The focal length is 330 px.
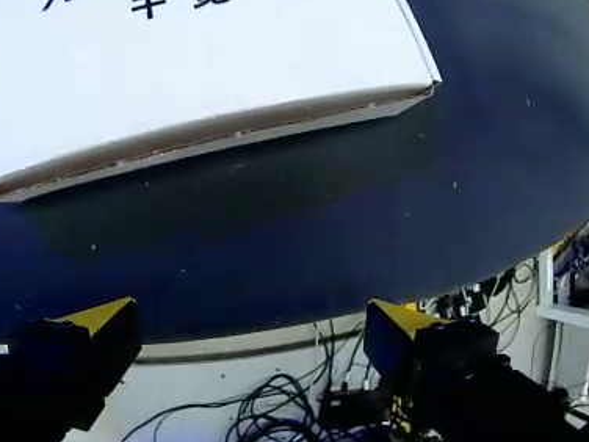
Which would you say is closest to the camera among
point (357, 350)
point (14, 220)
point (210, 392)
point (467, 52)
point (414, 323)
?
point (414, 323)

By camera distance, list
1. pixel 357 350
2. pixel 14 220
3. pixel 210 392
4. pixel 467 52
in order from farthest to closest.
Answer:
pixel 357 350
pixel 210 392
pixel 467 52
pixel 14 220

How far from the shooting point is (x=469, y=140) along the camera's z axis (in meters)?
0.17

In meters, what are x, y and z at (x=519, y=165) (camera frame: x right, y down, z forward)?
(0.147, -0.031, 0.177)

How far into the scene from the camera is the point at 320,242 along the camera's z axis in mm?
148

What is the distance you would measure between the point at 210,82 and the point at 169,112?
0.02 meters

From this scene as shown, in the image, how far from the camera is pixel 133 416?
0.73 meters

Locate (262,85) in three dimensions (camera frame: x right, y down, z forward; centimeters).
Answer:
(-1.0, -4.5, 10.3)

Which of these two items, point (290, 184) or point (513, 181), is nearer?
point (290, 184)

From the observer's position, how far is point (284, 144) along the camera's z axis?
145 mm

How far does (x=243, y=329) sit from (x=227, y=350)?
28.80 inches

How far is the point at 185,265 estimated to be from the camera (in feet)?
0.45

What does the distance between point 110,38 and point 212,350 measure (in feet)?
2.68

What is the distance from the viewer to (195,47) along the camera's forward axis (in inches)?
3.88

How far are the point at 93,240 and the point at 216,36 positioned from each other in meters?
0.10

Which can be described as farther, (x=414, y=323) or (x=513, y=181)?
(x=513, y=181)

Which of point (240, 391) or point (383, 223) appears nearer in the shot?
point (383, 223)

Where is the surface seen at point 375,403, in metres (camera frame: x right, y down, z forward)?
(0.251, 0.542, 0.855)

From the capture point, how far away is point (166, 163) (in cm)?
13.4

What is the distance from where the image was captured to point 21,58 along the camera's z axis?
8.3cm

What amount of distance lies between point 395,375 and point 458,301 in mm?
1081

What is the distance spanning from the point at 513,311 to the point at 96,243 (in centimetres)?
146.0

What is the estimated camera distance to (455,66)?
6.55 inches
